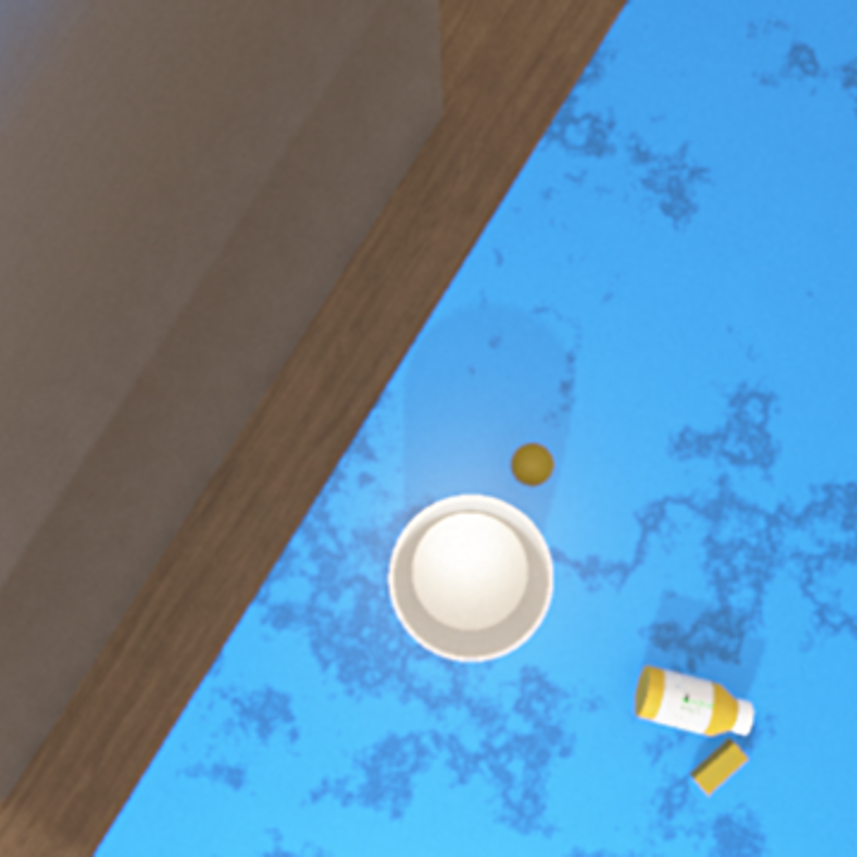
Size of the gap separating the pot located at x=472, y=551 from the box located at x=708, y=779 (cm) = 22
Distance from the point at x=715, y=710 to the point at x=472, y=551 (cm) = 27
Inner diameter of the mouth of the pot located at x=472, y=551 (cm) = 14
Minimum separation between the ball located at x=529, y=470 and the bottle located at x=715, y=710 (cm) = 20
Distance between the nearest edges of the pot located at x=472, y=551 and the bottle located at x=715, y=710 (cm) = 12
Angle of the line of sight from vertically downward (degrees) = 6
